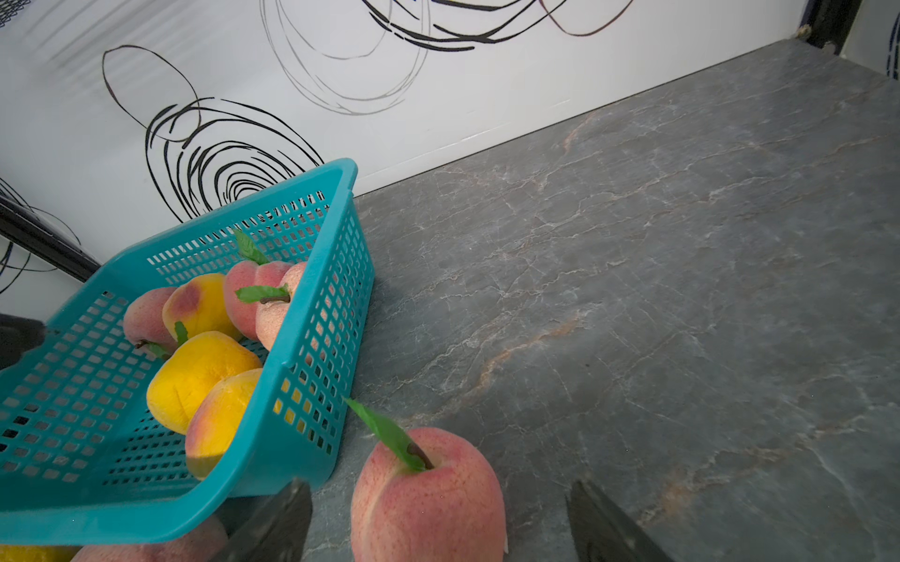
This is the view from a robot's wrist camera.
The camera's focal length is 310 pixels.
Would moving the gripper 0.03 meters in its pointing direction leave it still before the basket at [301, 427]?
Yes.

How far are you from the green leaf at [396, 439]? Measure from the fingertips. Measure in metres. Reply in plain English.
The gap from the gripper tips to the green leaf at [396, 439] is around 0.057 meters.

Would the gripper have to move left or right to meet the basket at [301, 427]? Reply in plain English.
In this image, the basket at [301, 427] sits on the gripper's left.

